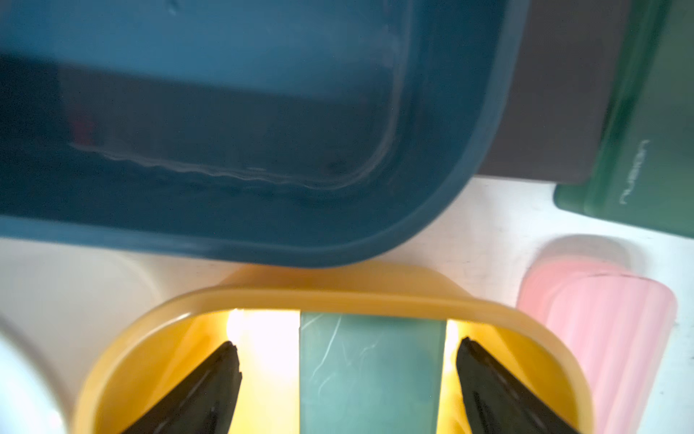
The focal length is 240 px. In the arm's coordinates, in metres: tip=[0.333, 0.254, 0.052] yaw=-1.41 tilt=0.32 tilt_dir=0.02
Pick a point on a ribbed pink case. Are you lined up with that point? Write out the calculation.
Ribbed pink case: at (608, 311)
Where the gripper would land: (347, 331)
Gap right in the picture ≈ 0.143 m
Gap up in the picture ≈ -0.003 m
Picture right, in the arm's axes = (cos(yaw), sin(yaw)) = (cos(-1.41), sin(-1.41)) = (0.160, -0.987)
Picture up, in the arm's axes = (-sin(yaw), cos(yaw)) = (0.987, 0.160)
Move = gap right × picture right + gap up × picture up = 0.143 × (0.160, -0.987) + (-0.003) × (0.987, 0.160) = (0.020, -0.142) m
Target = tip + move = (0.333, 0.254) + (0.020, -0.142) = (0.353, 0.112) m
Length of the move = √(0.020² + (-0.142)²) = 0.143 m
Lined up (within 0.02 m)? 0.143 ≥ 0.02, so no
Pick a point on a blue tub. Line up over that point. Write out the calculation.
Blue tub: at (268, 131)
Where the gripper would land: (347, 331)
Gap right in the picture ≈ -0.038 m
Gap up in the picture ≈ 0.083 m
Picture right, in the arm's axes = (cos(yaw), sin(yaw)) = (cos(-1.41), sin(-1.41)) = (0.160, -0.987)
Picture up, in the arm's axes = (-sin(yaw), cos(yaw)) = (0.987, 0.160)
Move = gap right × picture right + gap up × picture up = -0.038 × (0.160, -0.987) + 0.083 × (0.987, 0.160) = (0.076, 0.051) m
Target = tip + move = (0.333, 0.254) + (0.076, 0.051) = (0.409, 0.305) m
Length of the move = √(0.076² + 0.051²) = 0.092 m
Lined up before moving (within 0.02 m)? 0.092 ≥ 0.02, so no
